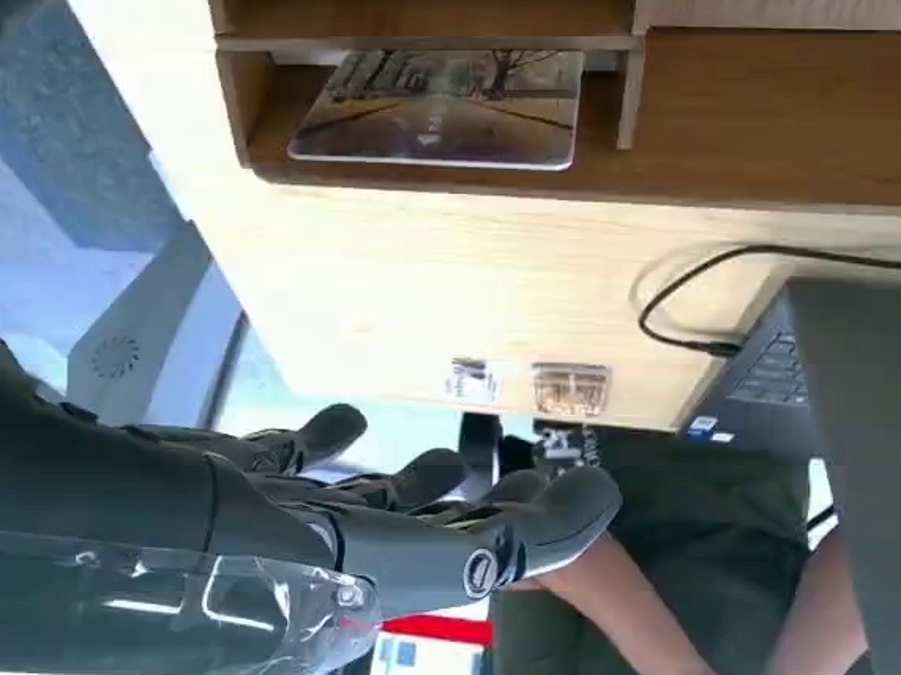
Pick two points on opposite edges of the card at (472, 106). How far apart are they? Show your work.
Actual size ≈ 5.5 cm
Edge pixels: (314, 101), (578, 110)
Apparent size = √((578 − 314)² + (110 − 101)²) = 264 px
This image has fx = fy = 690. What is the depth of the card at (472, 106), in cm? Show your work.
Distance from the camera = focal length × actual size ÷ apparent size = 690 × 5.5 ÷ 264 = 14.4 cm
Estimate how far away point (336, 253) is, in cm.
44.9
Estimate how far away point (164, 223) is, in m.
1.750
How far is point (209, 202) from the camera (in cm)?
42.1
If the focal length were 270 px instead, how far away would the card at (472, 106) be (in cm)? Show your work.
Distance from the camera = focal length × actual size ÷ apparent size = 270 × 5.5 ÷ 264 = 5.6 cm
